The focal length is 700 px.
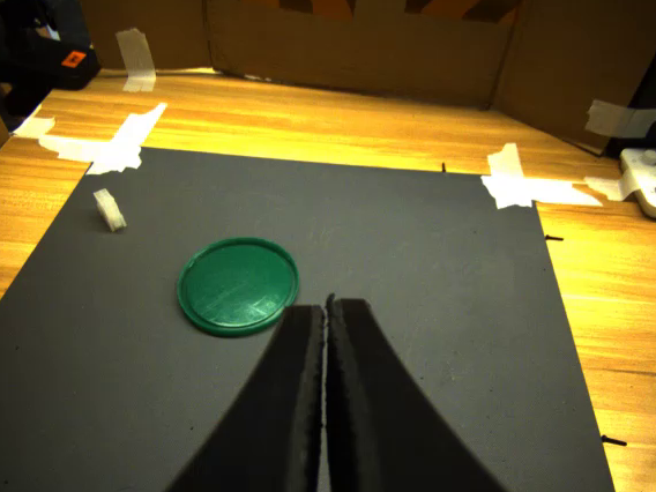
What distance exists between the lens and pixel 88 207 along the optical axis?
485 mm

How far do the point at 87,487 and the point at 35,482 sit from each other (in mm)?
25

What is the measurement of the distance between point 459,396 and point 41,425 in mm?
216

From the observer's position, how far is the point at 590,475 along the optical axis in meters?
0.347

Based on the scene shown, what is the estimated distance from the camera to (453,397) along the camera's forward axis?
0.378 meters

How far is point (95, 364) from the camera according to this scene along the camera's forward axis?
0.383m

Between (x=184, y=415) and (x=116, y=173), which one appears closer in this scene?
(x=184, y=415)

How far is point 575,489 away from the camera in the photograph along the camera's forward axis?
1.118ft

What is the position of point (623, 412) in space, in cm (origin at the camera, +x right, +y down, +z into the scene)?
(15.7, 8.9, 37.7)

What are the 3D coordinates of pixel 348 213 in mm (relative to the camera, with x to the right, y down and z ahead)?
(14, -23, 495)

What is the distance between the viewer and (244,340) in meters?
0.398

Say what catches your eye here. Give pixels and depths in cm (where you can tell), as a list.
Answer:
- green lid (237, 287): 42.8 cm
- white terminal (110, 209)

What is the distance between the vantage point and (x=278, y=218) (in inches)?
19.09

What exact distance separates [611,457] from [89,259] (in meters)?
0.321

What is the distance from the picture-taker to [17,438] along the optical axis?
348 mm

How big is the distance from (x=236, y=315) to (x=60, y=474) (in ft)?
0.407

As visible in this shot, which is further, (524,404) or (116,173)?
(116,173)
